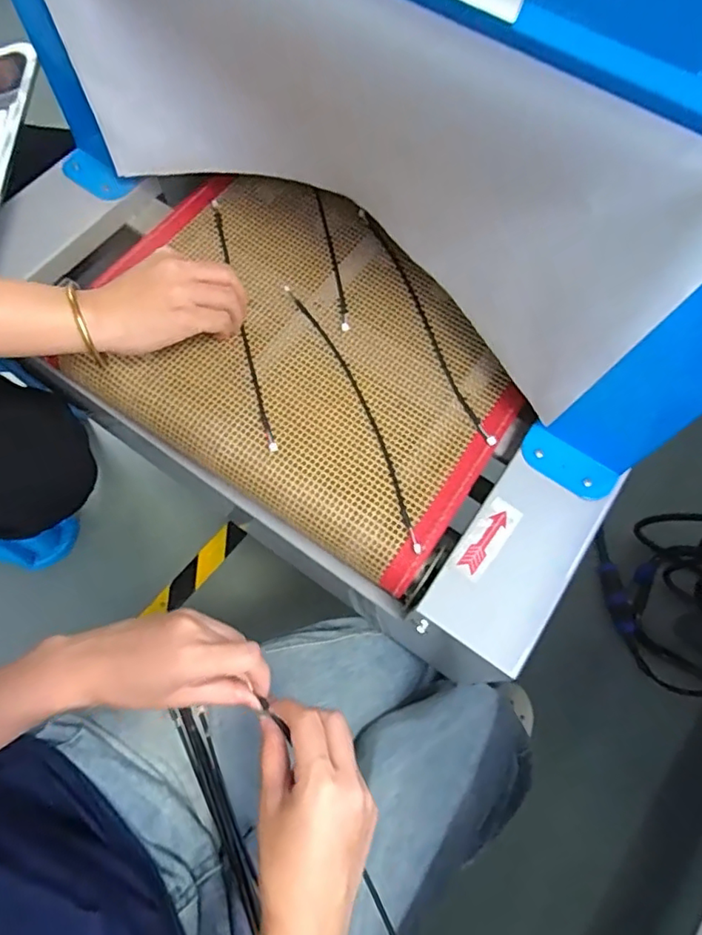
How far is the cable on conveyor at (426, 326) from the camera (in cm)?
52.3
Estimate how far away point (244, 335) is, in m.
0.513
